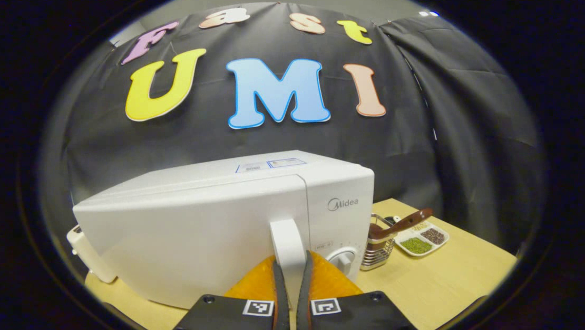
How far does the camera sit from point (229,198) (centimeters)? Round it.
About 13 centimeters.

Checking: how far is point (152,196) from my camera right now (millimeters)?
Approximately 119 millimeters.

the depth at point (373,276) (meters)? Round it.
Roughly 0.25 meters.

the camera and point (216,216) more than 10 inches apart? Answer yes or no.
no

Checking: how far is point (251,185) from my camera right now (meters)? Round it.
I'd say 0.14 meters.

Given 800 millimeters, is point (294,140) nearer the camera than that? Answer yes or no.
yes

